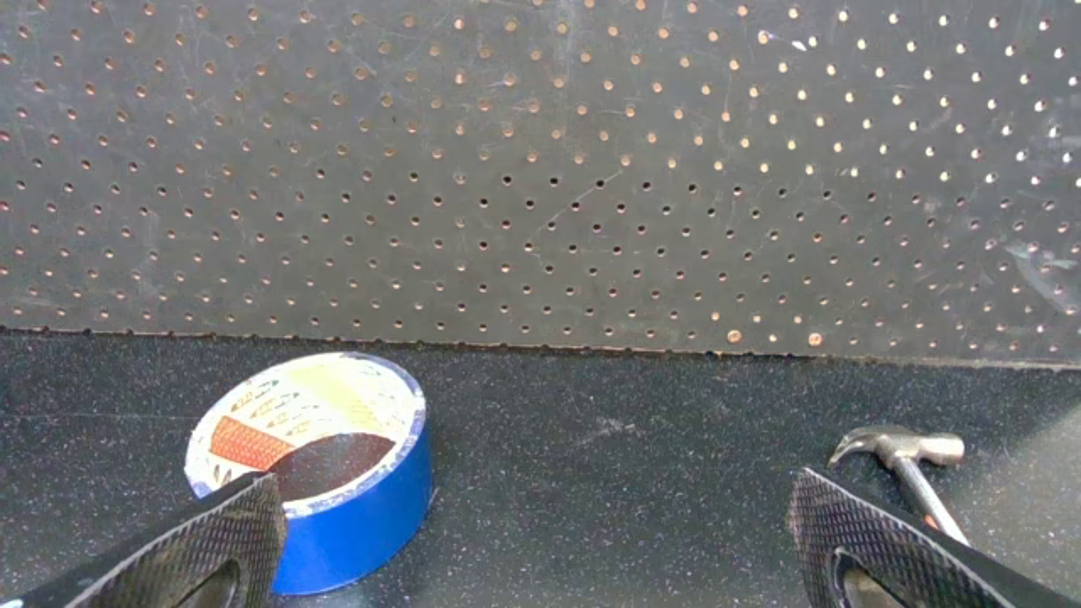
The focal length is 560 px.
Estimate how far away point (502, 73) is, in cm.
28.2
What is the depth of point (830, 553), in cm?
8.5
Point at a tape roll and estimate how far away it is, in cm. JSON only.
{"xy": [316, 423], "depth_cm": 26.9}
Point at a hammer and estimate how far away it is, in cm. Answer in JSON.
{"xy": [899, 445], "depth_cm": 27.1}
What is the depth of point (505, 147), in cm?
29.7
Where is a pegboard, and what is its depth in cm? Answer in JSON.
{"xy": [620, 174], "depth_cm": 30.2}
